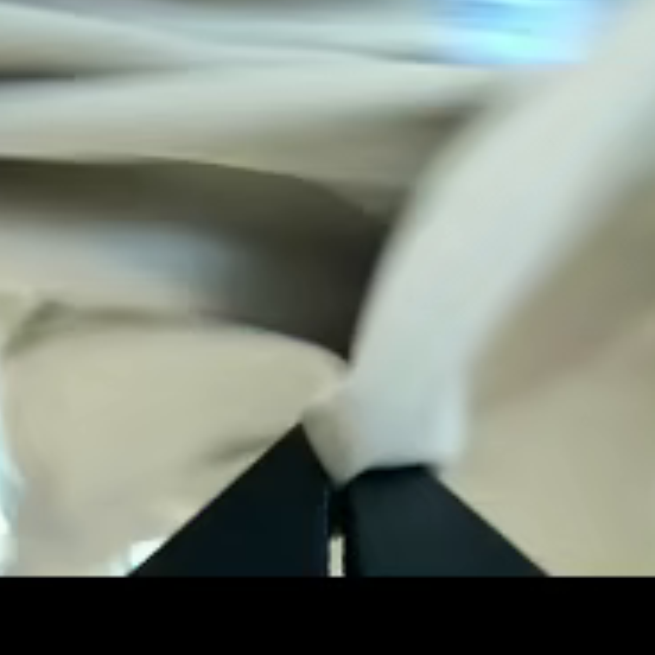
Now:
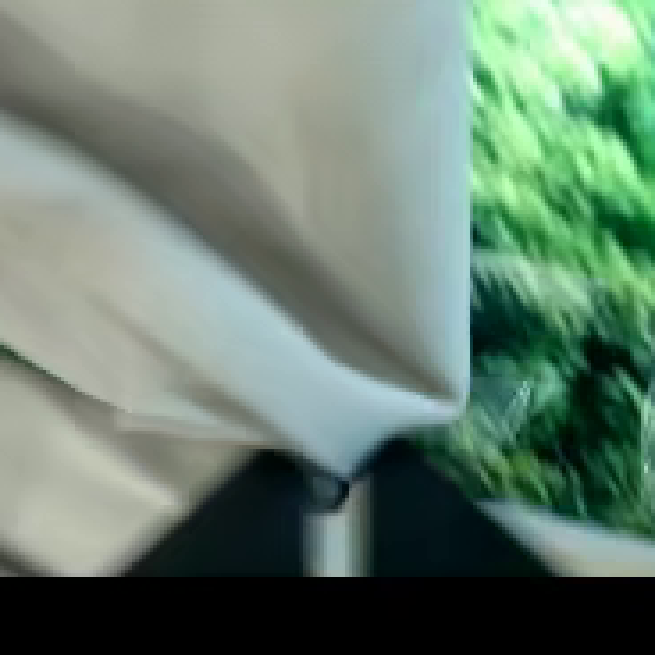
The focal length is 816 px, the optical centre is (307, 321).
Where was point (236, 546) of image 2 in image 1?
on the gripper
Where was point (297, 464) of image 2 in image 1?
on the gripper
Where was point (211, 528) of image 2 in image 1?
on the gripper
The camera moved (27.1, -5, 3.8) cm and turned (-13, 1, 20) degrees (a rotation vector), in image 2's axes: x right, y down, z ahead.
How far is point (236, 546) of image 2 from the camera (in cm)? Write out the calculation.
In image 1: it moves with the camera, so can't triangulate
Depth ≈ 10.7 cm
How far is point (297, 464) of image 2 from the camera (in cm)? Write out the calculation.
In image 1: it moves with the camera, so can't triangulate
Depth ≈ 13.3 cm
